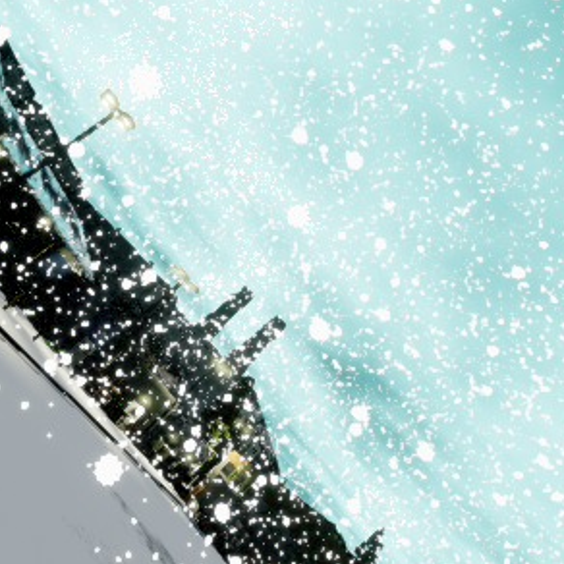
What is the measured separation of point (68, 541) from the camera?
12571 millimetres

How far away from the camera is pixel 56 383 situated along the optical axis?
98.5ft

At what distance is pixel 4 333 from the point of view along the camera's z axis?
24683 millimetres

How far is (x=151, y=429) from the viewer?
53.9 m

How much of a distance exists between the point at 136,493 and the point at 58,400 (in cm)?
618

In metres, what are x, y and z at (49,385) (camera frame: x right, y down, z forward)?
(-10.95, 4.57, 28.64)

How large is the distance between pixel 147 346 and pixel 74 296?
41.4ft

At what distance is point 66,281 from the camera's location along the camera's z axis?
51.9 meters

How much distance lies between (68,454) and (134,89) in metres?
19.5

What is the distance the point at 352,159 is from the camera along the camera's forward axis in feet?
15.6

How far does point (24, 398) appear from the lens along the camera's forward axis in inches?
762

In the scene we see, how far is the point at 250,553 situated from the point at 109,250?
35.8m

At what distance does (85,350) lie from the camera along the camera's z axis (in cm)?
5419

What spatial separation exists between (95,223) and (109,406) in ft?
55.1

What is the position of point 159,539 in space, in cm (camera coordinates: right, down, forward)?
(-520, 998, 2655)

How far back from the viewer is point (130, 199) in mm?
7705

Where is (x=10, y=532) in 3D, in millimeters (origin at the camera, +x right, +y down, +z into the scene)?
(-4166, 3663, 9644)

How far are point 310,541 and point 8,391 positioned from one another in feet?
188
